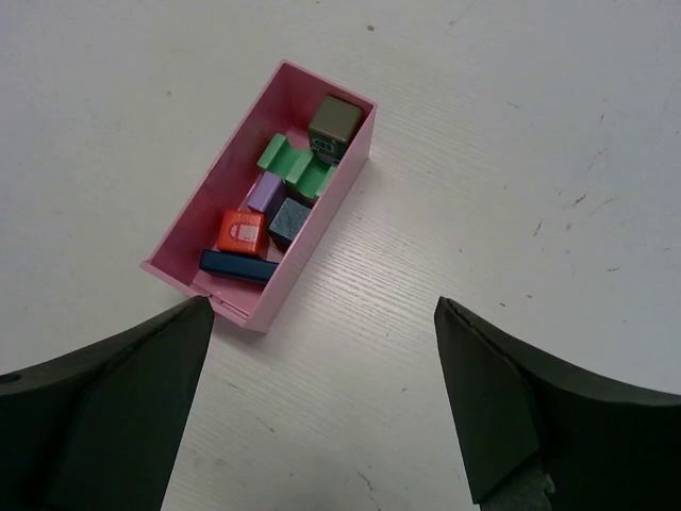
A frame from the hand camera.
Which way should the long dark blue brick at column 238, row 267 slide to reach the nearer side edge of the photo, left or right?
Left

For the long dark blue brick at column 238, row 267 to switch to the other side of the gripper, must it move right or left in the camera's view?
Right

